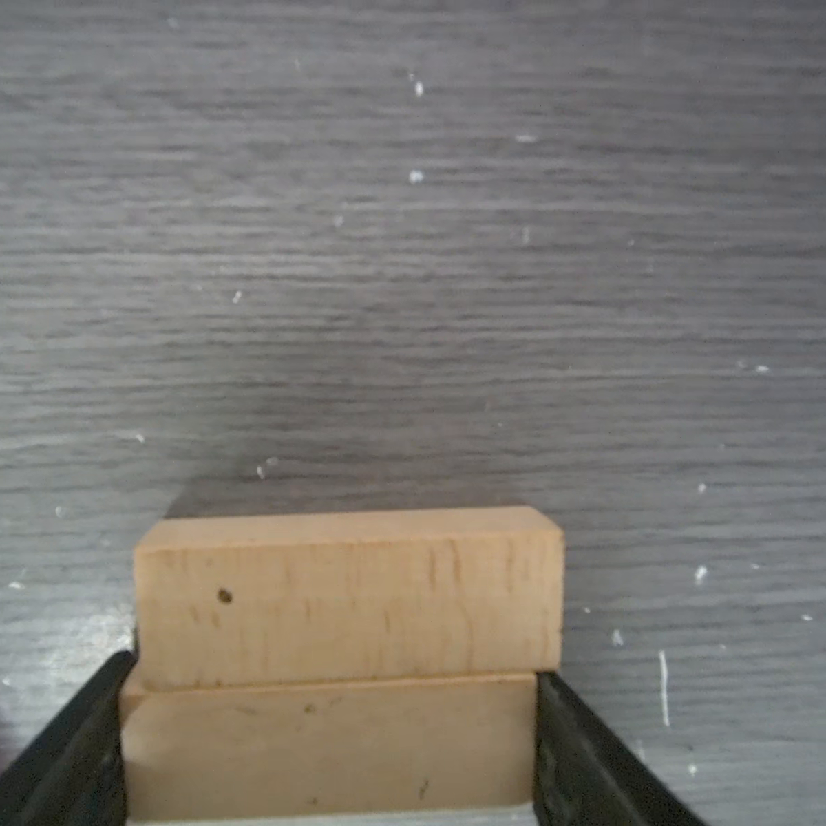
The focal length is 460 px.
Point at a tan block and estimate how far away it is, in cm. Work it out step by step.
Position in the image: (394, 744)
Edges: (122, 747), (534, 747)
Apparent size = 534 - 122 = 412 px
Actual size ~ 6.7 cm
Distance = focal length * actual size / apparent size = 460 * 6.7 / 412 = 7.5 cm
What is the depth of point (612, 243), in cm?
8.8
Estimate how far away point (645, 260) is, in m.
0.088
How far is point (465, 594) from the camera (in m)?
0.075
